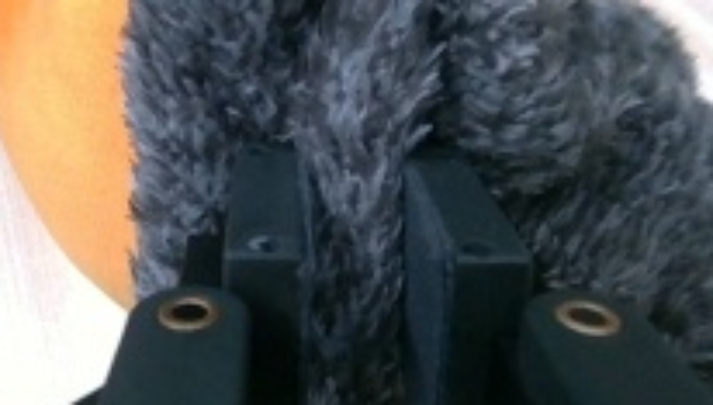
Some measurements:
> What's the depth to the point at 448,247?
about 2.9 in
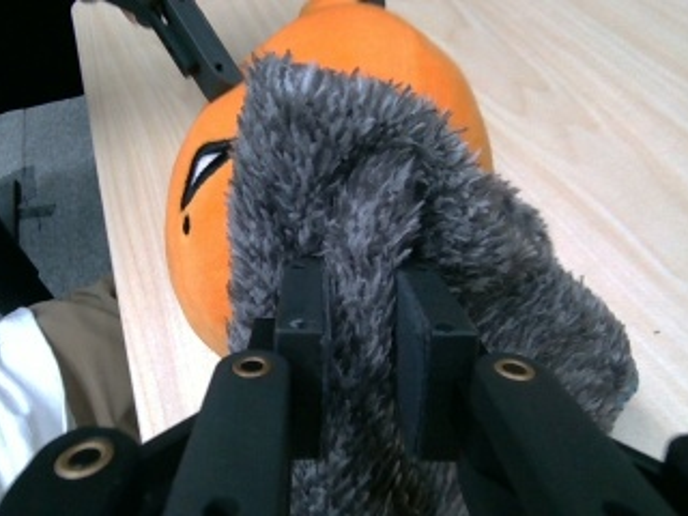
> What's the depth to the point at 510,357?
about 2.9 in
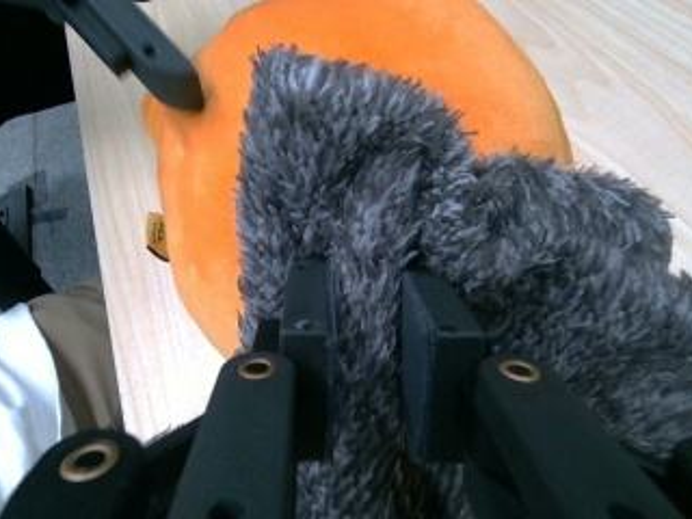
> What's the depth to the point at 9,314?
about 12.5 in
